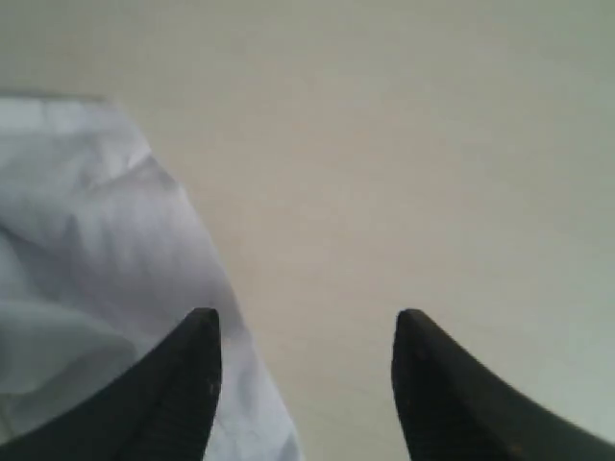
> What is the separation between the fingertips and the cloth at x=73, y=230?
roughly 3.8 inches
